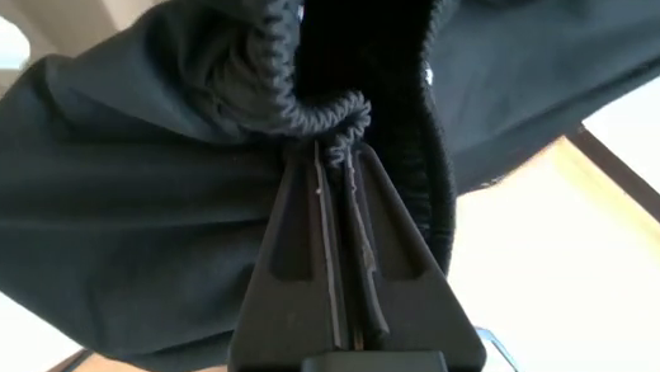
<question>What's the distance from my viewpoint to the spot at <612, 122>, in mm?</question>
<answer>about 1326 millimetres</answer>
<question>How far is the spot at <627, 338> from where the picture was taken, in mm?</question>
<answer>about 1311 millimetres</answer>
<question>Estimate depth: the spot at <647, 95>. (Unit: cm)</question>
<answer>about 120.0 centimetres</answer>
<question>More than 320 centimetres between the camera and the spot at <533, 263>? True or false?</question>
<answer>false</answer>
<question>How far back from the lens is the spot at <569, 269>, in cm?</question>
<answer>about 136.0 centimetres</answer>
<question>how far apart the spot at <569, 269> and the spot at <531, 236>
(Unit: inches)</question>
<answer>about 5.8 inches</answer>
